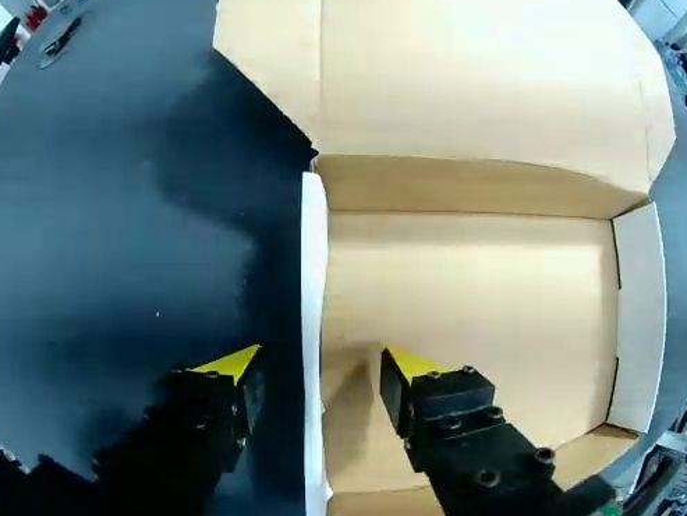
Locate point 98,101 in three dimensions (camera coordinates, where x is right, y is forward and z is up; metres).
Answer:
(-0.175, 0.133, 0.111)

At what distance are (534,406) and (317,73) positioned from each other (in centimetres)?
17.6

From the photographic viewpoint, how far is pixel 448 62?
0.255 feet

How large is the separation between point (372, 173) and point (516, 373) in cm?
11.4

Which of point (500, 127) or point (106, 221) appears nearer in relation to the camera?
point (500, 127)

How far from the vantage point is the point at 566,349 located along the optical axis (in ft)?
0.387

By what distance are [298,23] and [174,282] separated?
11.9 centimetres

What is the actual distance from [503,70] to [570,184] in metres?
0.058

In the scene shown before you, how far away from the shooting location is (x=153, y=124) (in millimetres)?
130

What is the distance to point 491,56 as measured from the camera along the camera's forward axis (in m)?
0.076

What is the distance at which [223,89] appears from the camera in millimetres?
134

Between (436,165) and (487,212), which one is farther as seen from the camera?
(487,212)

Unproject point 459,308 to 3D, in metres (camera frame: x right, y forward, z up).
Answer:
(0.050, 0.119, -0.022)

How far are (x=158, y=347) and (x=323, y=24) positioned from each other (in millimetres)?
151

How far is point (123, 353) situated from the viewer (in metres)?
0.113

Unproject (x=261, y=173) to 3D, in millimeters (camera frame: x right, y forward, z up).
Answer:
(-38, 128, 39)

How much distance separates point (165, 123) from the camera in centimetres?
13.0

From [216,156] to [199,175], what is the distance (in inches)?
0.48

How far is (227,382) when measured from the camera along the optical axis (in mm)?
79

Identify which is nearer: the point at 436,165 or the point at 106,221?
the point at 436,165

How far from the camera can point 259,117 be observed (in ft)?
0.431
